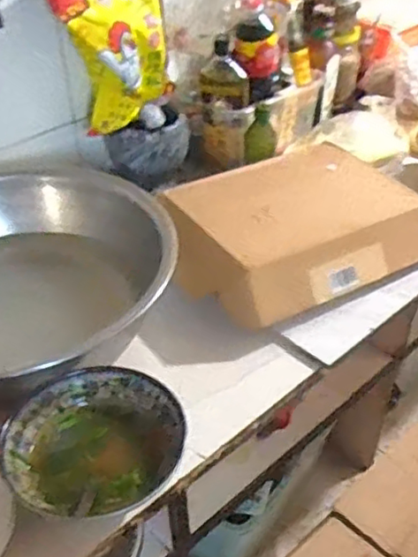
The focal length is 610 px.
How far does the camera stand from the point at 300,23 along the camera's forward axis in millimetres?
1206

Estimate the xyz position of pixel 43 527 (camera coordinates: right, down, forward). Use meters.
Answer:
(-0.172, 0.259, 0.618)

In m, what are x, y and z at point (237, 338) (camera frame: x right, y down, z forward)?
(0.039, 0.084, 0.834)

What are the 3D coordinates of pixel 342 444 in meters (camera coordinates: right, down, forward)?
(0.339, 0.423, 1.512)

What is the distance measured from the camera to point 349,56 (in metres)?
1.30

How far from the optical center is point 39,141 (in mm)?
1090

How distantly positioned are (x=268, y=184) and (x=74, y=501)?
23.28 inches

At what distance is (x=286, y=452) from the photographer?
114.9 cm

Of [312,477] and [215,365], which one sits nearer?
[215,365]

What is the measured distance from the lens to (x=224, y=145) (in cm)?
115.0

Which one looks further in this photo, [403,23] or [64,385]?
[403,23]

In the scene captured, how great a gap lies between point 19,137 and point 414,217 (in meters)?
0.67

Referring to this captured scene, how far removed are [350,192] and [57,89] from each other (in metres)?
0.52

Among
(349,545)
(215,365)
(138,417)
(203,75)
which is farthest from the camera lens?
(349,545)

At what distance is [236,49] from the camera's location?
1081 mm

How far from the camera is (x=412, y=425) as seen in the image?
1701mm

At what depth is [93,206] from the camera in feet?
3.16

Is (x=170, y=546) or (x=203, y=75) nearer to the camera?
(x=170, y=546)

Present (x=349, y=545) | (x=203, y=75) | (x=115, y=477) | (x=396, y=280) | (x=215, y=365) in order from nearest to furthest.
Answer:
(x=115, y=477)
(x=215, y=365)
(x=396, y=280)
(x=203, y=75)
(x=349, y=545)

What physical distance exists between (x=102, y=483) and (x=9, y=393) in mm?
205

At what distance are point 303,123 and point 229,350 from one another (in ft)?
1.94

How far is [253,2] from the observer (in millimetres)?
1051

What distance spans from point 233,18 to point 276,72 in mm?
155
